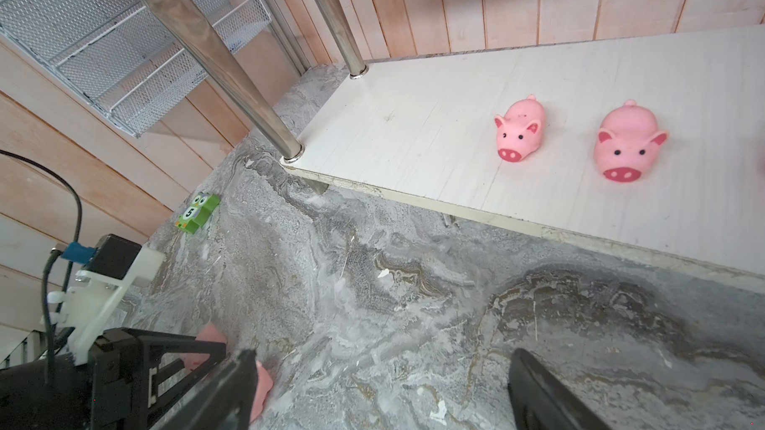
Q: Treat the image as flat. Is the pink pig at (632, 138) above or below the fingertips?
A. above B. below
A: A
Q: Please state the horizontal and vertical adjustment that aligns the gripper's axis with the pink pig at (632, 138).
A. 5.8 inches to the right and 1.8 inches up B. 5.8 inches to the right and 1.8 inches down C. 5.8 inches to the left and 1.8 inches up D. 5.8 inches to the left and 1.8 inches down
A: A
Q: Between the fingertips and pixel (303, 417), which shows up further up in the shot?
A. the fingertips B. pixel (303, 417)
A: A
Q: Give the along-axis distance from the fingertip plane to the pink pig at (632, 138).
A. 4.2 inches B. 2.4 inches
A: A
